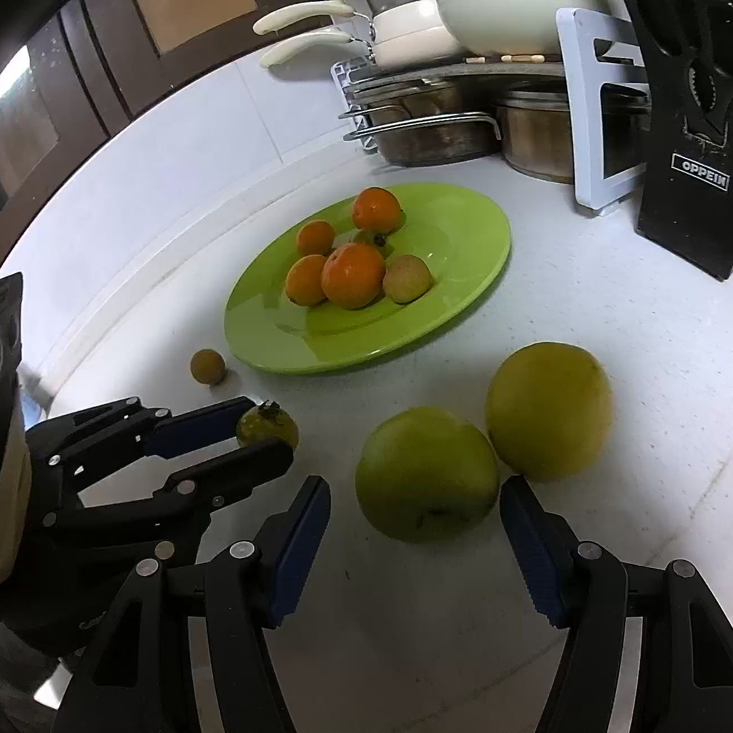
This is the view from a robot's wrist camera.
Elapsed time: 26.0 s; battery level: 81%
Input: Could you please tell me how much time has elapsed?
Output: The elapsed time is 26.0 s.
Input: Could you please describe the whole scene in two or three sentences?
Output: Black gripper fingers reach over a white kitchen counter, where two large green and yellowish round fruits sit close together and one gripper holds a small greenish fruit. Behind them is a bright green plate with several small orange and brownish fruits. Pots and pans on a rack and a black block labelled OPPEIN stand at the back.
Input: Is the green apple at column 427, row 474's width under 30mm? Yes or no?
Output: no
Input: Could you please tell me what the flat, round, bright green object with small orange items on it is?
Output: It is a plate.
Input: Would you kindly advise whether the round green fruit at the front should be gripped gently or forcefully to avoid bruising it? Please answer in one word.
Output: Gently
